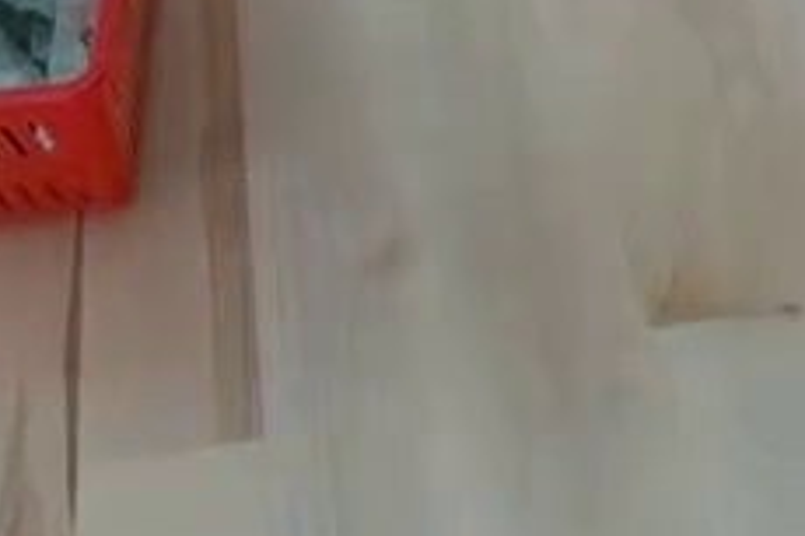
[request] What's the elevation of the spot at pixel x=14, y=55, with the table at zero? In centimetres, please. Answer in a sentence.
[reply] Its height is 2.8 centimetres.
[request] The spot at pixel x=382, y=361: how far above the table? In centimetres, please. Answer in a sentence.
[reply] It's 0.0 centimetres up.
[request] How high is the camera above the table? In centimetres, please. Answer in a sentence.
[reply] The camera is at 22.0 centimetres.
